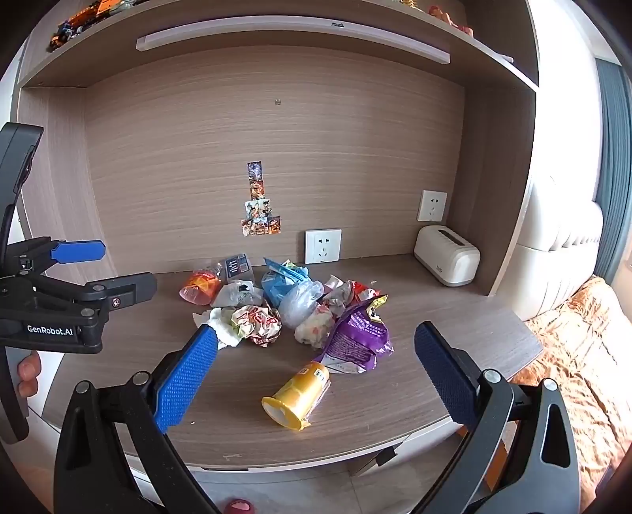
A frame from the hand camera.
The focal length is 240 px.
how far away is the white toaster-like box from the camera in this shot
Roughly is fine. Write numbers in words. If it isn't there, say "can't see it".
fifty centimetres

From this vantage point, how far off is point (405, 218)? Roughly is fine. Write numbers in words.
fifty-nine centimetres

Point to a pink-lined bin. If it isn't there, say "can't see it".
can't see it

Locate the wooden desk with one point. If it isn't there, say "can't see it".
(395, 411)

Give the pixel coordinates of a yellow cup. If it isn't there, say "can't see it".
(298, 397)

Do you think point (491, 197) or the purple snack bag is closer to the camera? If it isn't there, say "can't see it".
the purple snack bag

